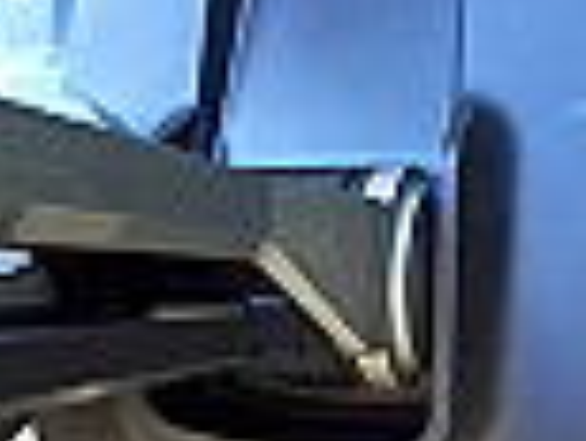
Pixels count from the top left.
- more distant of pixel x=498, y=209 / pixel x=254, y=110: Pixel x=254, y=110
- pixel x=353, y=102 vs pixel x=574, y=277 closest: Pixel x=574, y=277
- measured depth of pixel x=536, y=193: 393 millimeters
- pixel x=87, y=11 depth (from camera): 576 millimeters
- pixel x=87, y=57 observed depth: 569 millimeters
